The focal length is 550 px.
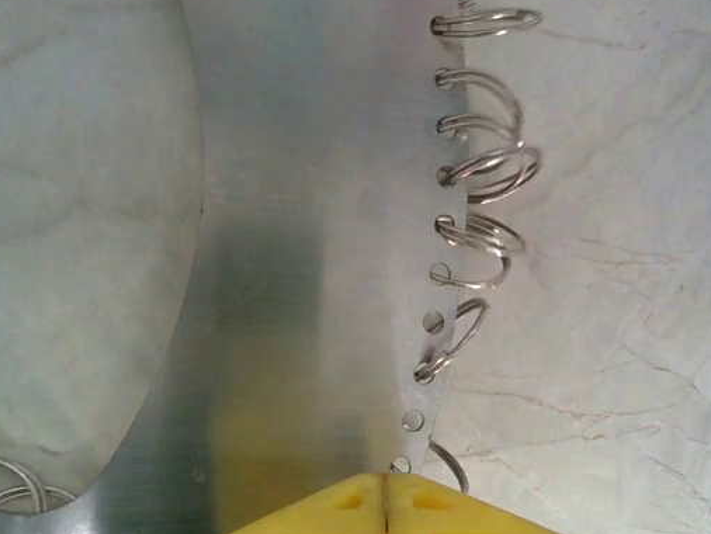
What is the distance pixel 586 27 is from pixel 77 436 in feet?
0.471

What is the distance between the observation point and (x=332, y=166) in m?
0.116

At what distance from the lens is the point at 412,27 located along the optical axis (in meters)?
0.119

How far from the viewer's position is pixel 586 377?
5.44 inches

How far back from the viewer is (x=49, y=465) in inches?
4.10

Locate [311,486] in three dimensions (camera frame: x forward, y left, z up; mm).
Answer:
(117, 10, -48)

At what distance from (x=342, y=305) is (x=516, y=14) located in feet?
0.254

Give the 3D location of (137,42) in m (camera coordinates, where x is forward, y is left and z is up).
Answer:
(0.105, 0.040, 0.041)

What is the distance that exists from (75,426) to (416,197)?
8.2cm

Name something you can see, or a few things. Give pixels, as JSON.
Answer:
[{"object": "keyring", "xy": [446, 176]}]

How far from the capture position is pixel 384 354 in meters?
0.121

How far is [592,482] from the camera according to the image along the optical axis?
14.1 cm

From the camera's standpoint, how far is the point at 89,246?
10.4 centimetres

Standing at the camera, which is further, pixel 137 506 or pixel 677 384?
pixel 677 384

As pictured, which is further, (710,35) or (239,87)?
(710,35)

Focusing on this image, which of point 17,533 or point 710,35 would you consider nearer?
point 17,533

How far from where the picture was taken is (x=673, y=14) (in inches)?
5.50

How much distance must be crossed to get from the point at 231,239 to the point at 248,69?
0.033 meters
